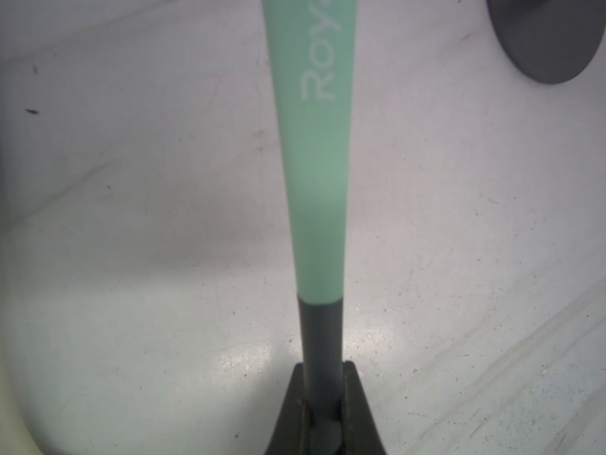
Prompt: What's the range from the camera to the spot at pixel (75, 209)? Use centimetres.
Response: approx. 12.6 cm

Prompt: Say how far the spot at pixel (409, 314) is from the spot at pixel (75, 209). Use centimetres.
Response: approx. 19.9 cm

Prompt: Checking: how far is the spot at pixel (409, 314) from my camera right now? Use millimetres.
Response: approx. 179 mm

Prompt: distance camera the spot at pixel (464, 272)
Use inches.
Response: approx. 7.4 in

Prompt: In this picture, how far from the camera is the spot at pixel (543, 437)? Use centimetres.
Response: approx. 23.7 cm

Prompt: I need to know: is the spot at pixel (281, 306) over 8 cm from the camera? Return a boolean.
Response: true

